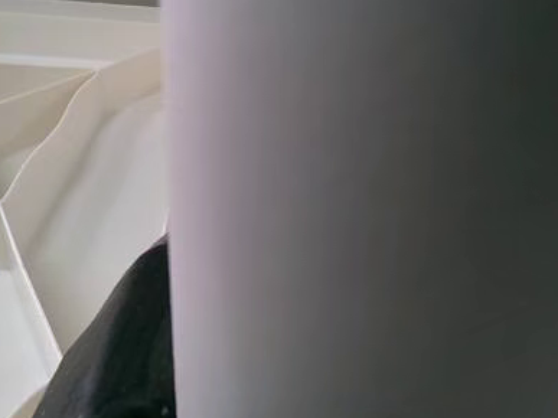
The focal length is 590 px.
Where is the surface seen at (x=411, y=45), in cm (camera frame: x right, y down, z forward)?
(0.9, -1.2, 4.1)

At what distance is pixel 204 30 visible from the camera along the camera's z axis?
1.93 inches

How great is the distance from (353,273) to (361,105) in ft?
0.048

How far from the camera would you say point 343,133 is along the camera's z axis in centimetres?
4.5

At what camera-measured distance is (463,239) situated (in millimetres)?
47

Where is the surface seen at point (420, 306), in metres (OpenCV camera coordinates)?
(0.012, 0.008, 0.050)

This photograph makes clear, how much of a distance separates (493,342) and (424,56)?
26 mm

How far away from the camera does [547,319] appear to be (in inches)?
2.01

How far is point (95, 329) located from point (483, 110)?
0.049 meters

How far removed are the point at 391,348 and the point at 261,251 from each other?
1.4 centimetres

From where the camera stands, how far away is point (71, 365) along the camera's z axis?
6.5 centimetres

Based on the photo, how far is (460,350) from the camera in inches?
2.07

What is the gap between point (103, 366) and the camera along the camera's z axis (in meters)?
0.062

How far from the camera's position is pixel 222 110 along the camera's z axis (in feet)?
0.166

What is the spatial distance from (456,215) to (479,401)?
0.020m

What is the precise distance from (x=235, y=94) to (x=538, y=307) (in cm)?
3.2

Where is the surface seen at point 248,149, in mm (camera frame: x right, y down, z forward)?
(-3, -5, 50)

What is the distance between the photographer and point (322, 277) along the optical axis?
0.051 m

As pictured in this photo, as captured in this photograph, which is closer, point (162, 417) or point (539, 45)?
point (539, 45)
